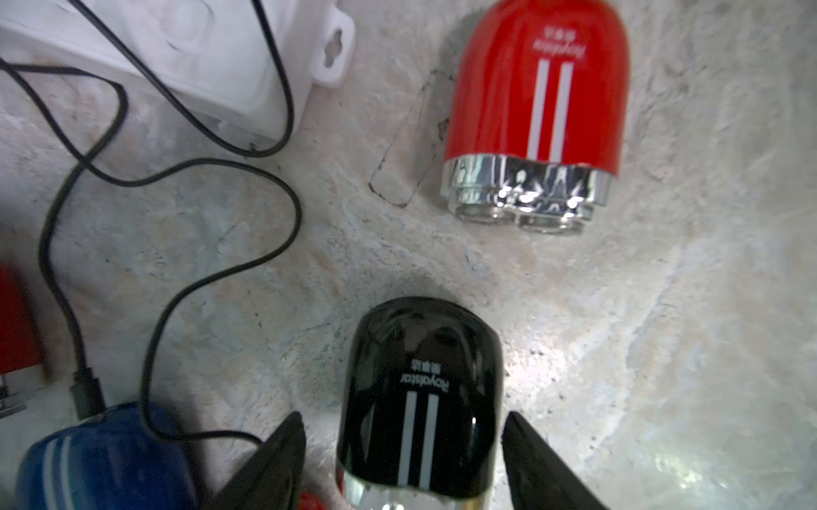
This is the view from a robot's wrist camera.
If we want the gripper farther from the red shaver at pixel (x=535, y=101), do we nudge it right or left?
left
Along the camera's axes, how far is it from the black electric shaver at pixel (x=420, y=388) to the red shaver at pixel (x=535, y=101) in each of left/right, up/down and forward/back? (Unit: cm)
right 3.5cm, then up 8.0cm, then forward 0.3cm
